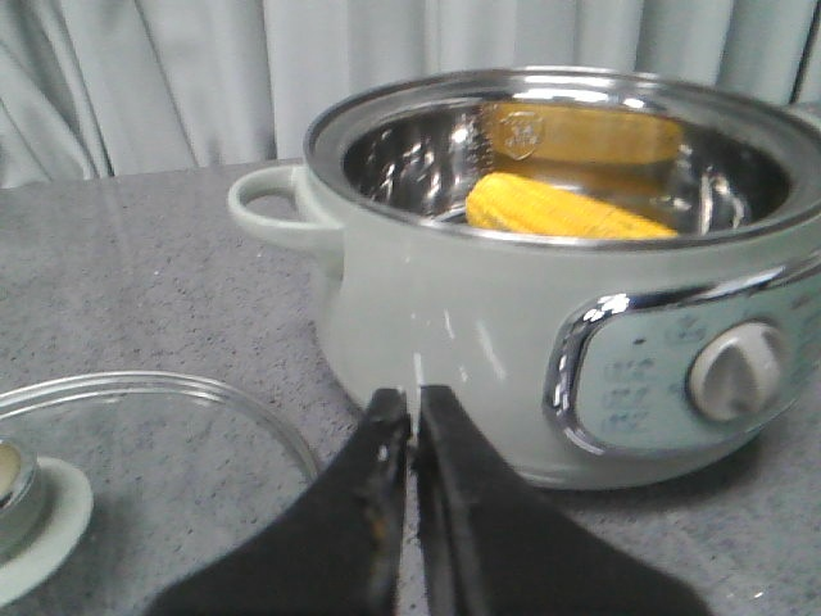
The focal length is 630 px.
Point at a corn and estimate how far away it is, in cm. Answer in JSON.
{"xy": [506, 202], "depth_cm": 36.0}
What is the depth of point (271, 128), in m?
0.652
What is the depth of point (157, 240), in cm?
52.3
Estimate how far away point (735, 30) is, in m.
0.724
